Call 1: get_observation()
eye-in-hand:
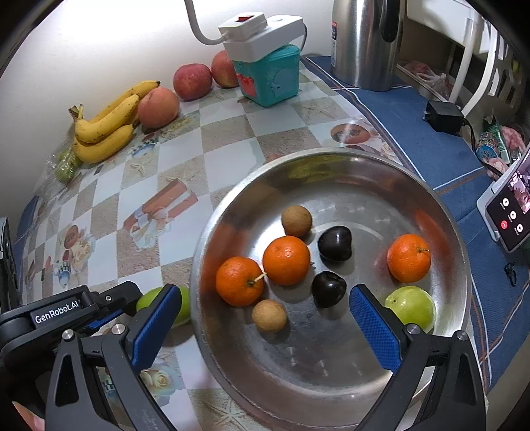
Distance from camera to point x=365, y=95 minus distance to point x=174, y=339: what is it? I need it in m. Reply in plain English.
Point x=365, y=95 is more remote from the camera than point x=174, y=339 by 0.123 m.
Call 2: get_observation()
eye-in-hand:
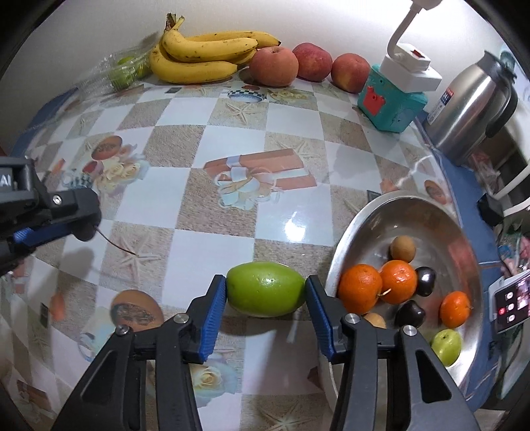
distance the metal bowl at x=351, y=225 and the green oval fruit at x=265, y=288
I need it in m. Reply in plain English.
Going straight from the metal bowl at x=351, y=225 to the green oval fruit at x=265, y=288 covers 0.077 m.
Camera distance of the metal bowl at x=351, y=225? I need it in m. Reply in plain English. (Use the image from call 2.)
The camera depth at the metal bowl at x=351, y=225 is 0.136 m.
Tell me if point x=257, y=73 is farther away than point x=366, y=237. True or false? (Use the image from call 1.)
True
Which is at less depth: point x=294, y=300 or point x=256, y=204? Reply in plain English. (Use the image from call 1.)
Measured from the camera, the closer of point x=294, y=300 and point x=256, y=204 is point x=294, y=300.
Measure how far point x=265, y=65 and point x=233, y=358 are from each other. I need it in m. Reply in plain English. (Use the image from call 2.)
From point x=265, y=65 to point x=233, y=358 it is 0.330 m.
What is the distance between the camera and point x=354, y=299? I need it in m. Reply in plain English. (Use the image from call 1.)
The picture puts point x=354, y=299 at a depth of 0.102 m.
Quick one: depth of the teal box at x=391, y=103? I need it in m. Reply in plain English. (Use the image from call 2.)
The depth of the teal box at x=391, y=103 is 0.195 m.
